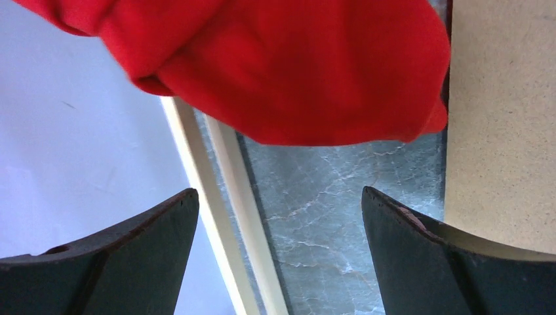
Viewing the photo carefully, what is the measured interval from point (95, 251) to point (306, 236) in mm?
154

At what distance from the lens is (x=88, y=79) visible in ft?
0.746

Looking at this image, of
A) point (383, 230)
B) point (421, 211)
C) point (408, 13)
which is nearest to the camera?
point (408, 13)

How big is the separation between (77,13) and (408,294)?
185mm

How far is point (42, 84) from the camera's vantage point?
0.205 meters

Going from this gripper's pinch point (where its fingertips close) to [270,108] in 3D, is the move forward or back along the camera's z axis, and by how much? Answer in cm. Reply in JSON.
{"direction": "back", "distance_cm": 2.9}

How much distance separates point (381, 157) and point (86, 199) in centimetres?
22.5

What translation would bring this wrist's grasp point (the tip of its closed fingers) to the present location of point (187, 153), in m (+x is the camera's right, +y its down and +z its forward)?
(-0.056, -0.022, 0.023)

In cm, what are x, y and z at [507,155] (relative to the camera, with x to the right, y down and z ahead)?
(9.8, -0.1, 12.2)

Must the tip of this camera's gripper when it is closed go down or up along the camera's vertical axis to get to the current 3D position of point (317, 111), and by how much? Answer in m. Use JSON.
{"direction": "up", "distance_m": 0.037}

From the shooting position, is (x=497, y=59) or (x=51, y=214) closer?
(x=497, y=59)

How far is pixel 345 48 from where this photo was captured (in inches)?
4.01

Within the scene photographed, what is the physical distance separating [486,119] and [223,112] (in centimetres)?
11.5

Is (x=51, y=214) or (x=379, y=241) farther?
(x=51, y=214)

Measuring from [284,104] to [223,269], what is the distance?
136 millimetres

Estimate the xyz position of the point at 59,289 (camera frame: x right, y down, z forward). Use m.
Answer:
(-0.044, 0.026, 0.056)

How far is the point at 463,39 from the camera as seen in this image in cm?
11.6

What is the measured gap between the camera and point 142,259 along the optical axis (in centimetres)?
8.8

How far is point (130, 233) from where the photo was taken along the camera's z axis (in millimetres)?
86

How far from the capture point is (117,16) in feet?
0.432

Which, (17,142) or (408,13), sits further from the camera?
(17,142)

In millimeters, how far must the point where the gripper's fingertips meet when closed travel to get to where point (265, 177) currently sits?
59

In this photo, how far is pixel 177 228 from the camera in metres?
0.117

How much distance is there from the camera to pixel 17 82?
7.65 inches

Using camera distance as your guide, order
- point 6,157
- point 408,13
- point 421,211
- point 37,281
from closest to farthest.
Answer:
point 37,281 < point 408,13 < point 421,211 < point 6,157

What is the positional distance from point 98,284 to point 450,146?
0.473 feet

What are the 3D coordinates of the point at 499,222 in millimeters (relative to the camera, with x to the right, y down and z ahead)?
(103, 31, 133)
